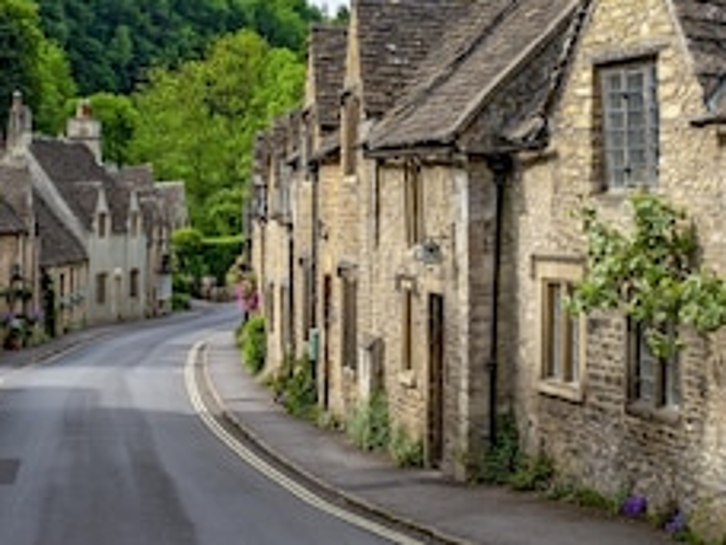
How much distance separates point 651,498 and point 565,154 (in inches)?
192

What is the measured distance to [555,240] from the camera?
2298 cm

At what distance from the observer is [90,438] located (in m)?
32.1

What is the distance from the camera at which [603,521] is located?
20253 mm

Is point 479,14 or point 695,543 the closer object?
point 695,543

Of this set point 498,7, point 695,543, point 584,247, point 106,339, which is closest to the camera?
point 695,543

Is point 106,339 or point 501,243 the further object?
point 106,339

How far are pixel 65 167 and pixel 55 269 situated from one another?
1031 cm

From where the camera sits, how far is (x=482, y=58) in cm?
2844

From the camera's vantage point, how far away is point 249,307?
6438 centimetres

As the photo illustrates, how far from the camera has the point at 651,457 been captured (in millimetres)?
19992

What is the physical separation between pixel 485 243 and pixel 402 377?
4745 mm

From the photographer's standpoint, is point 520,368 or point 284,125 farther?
point 284,125

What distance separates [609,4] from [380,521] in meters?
7.14

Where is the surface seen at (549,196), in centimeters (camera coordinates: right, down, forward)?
(254, -104, 2311)

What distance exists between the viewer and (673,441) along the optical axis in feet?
63.6

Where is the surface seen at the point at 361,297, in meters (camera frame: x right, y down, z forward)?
(-0.03, 0.46, 32.16)

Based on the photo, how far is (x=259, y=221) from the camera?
6311 cm

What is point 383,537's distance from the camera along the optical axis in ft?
67.2

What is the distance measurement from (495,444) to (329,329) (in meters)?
11.6

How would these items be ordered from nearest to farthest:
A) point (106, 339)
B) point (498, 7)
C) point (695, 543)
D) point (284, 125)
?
1. point (695, 543)
2. point (498, 7)
3. point (284, 125)
4. point (106, 339)

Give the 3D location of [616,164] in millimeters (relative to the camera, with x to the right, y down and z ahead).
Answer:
(3158, -1352, 21134)

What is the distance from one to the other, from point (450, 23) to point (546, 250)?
1214 cm
